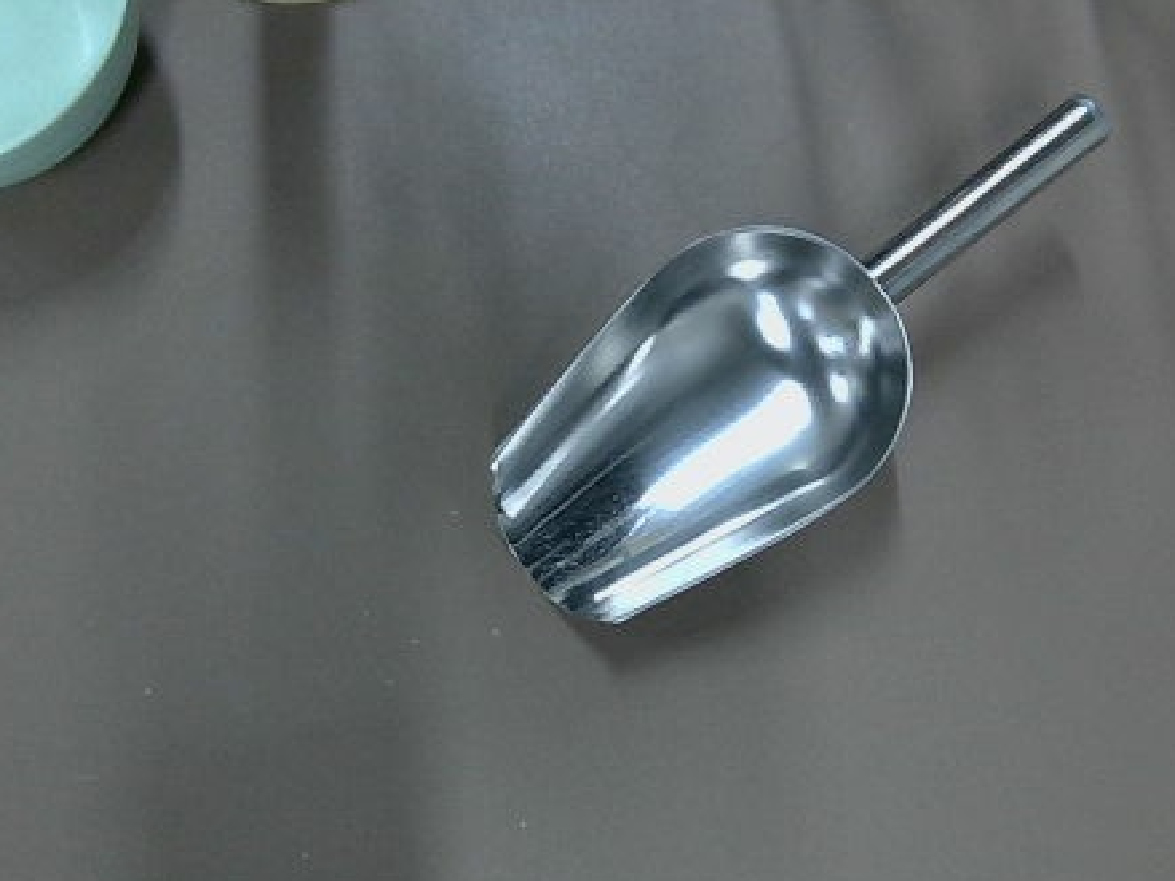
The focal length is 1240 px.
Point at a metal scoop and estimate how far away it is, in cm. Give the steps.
Position in the image: (742, 397)
Edges: (535, 578), (1077, 96)
Span in the image = sqrt((1077 - 535)^2 + (578 - 96)^2) = 725 px
Physical span ≈ 24.1 cm
Distance from the camera = focal length * physical span / span in the image = 1240 * 24.1 / 725 = 41.2 cm
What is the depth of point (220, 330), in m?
0.434
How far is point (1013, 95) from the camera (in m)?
0.468
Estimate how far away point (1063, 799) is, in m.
0.416
